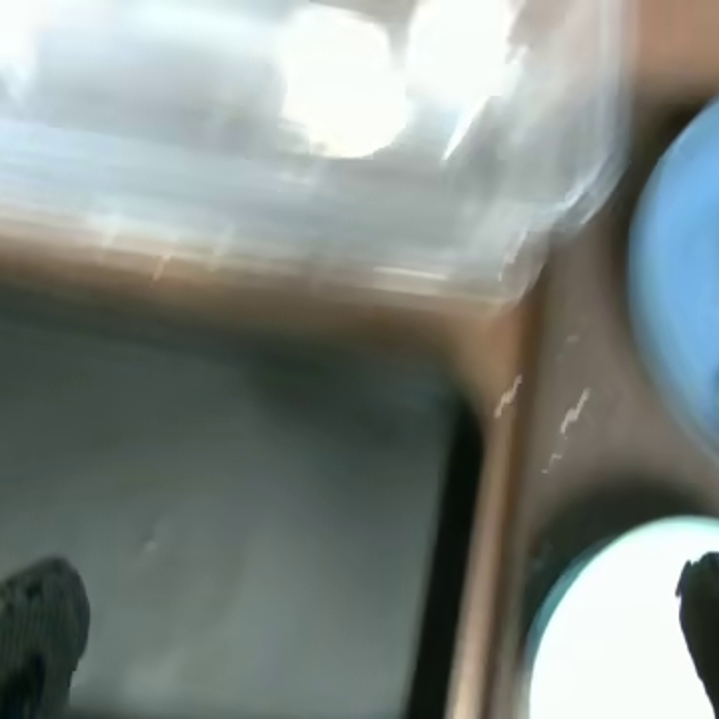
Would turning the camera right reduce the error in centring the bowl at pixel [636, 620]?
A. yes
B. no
A. yes

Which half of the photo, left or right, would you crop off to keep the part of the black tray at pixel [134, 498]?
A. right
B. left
A. right

